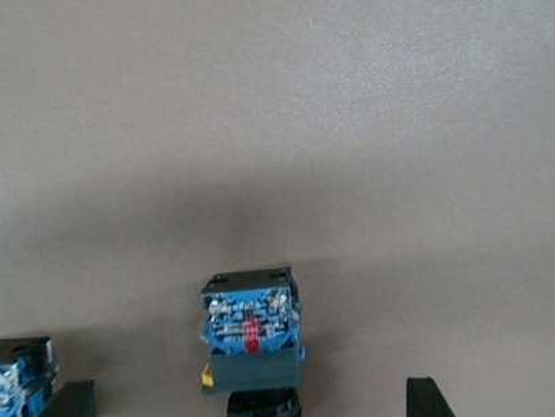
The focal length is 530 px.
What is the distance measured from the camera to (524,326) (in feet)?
0.707

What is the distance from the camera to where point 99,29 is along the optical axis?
207 millimetres

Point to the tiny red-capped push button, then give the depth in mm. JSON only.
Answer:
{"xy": [254, 379], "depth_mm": 199}

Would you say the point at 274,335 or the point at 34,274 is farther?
the point at 34,274

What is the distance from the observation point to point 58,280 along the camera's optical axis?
0.734 feet

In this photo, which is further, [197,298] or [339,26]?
[197,298]

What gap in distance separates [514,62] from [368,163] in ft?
0.223

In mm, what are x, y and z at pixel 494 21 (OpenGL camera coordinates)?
(83, 72, -199)

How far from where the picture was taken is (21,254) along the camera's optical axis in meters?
0.223

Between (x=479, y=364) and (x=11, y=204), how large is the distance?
20.5cm

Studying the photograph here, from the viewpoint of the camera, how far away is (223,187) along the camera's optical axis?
214 millimetres

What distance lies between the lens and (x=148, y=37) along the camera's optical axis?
0.677 feet

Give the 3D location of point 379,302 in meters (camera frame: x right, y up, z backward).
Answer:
(0.042, -0.039, -0.218)

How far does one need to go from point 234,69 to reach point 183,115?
0.027 meters

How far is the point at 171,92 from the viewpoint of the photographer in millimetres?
209

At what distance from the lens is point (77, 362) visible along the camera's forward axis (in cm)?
22.9

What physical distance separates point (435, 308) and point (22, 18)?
0.203m
